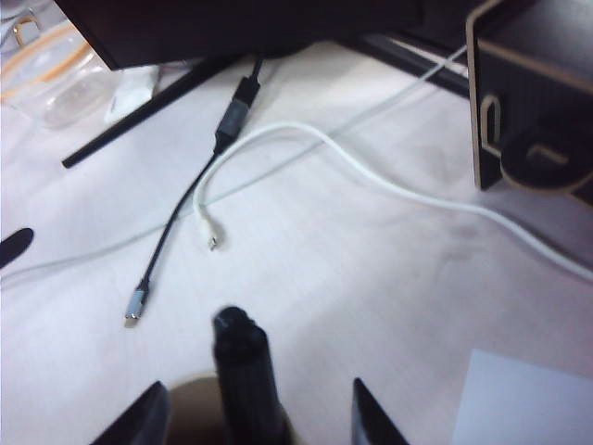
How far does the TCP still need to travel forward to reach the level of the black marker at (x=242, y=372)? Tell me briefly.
Around 10 millimeters forward.
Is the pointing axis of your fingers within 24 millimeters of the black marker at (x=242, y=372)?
yes
